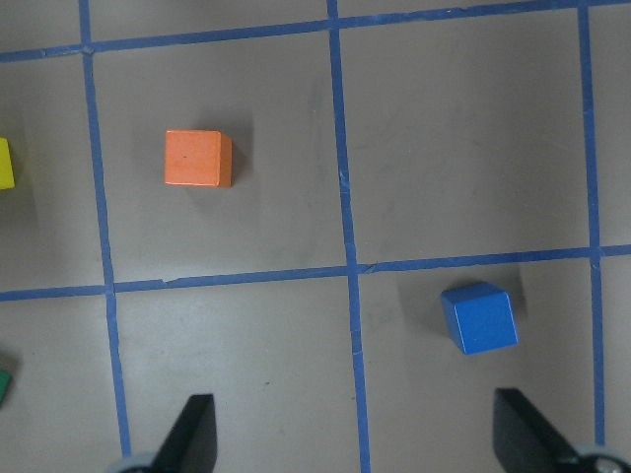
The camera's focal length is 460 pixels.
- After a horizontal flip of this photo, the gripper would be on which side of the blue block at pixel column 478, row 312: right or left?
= right
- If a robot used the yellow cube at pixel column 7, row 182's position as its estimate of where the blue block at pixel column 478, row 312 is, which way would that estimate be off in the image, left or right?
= left
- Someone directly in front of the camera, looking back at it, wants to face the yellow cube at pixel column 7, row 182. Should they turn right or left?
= right
